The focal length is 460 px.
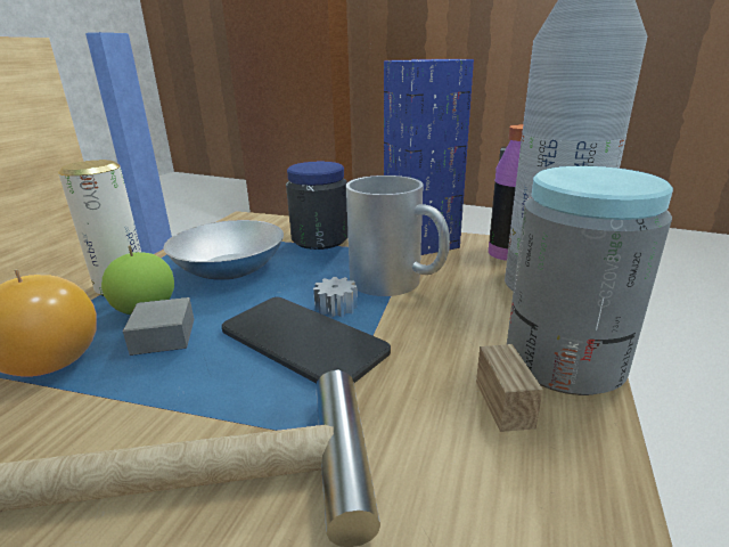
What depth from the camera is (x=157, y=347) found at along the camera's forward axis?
38.7 cm

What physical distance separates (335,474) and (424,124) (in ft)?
1.24

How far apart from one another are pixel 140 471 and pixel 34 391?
16.1 cm

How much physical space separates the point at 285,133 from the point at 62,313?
92.65 inches

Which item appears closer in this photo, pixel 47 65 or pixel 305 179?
pixel 305 179

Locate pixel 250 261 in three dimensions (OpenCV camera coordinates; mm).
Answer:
(-121, -13, 485)

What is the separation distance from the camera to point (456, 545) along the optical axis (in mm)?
232

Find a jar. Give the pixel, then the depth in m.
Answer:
[587, 274], 0.286 m

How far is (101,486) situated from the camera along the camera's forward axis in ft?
0.81

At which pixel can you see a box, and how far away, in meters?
(429, 136), 0.506 meters

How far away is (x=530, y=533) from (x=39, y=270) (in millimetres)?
844

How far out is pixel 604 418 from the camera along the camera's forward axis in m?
0.31

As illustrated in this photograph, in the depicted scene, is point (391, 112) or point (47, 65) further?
point (47, 65)

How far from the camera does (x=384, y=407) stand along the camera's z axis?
12.74 inches

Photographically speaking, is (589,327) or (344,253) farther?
(344,253)

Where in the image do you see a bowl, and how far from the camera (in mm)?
[224, 247], 575 mm

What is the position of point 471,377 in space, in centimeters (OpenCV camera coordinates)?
(8.1, 8.0, 35.1)

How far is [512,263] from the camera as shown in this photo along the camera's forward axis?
471 millimetres

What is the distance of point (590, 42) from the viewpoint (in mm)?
355

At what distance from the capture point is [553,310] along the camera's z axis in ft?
1.01
